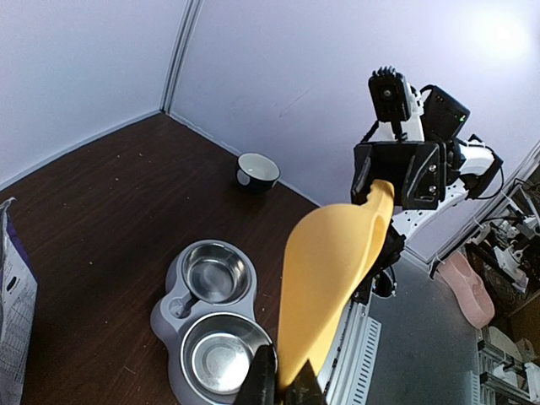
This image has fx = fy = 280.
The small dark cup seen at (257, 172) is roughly 4 inches across.
